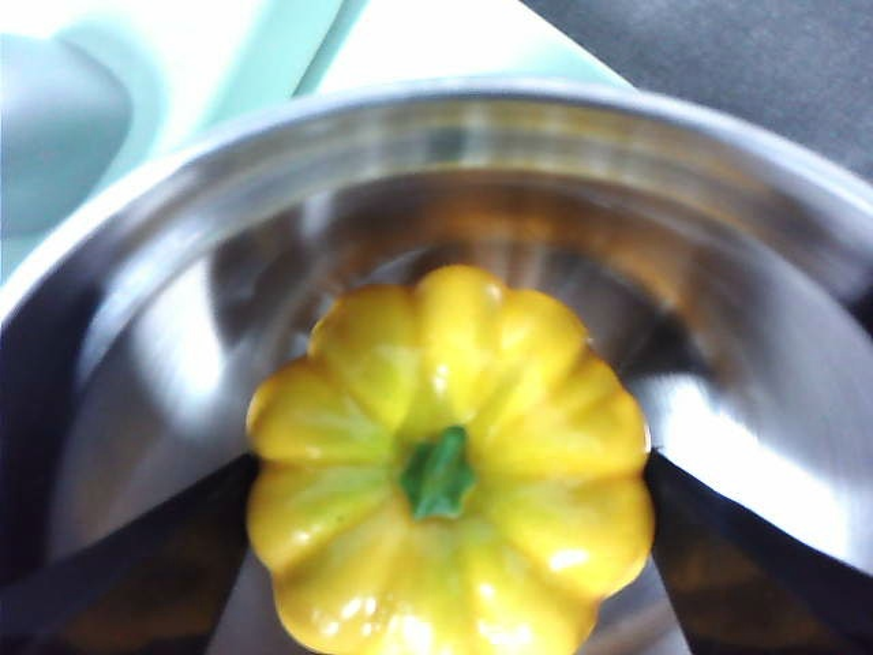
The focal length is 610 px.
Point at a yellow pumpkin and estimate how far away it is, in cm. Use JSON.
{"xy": [450, 452], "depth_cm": 10.2}
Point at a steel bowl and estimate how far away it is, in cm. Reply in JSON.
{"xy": [450, 130], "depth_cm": 12.0}
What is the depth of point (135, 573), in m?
0.083
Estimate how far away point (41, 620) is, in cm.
7.0
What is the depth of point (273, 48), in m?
0.131
